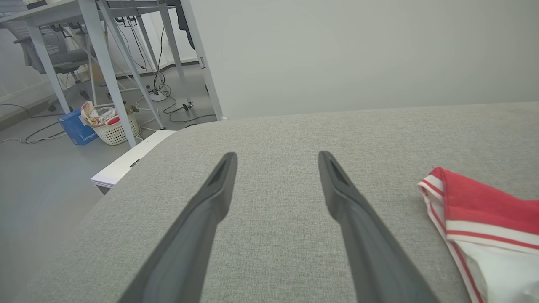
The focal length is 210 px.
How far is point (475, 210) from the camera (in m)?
0.172
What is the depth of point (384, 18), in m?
0.501
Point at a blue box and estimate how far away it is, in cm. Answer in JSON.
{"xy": [78, 128], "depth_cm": 132.5}
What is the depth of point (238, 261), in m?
0.197
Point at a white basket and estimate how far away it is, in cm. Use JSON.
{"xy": [112, 126], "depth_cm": 123.7}
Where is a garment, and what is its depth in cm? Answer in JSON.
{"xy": [475, 210], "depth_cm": 17.1}
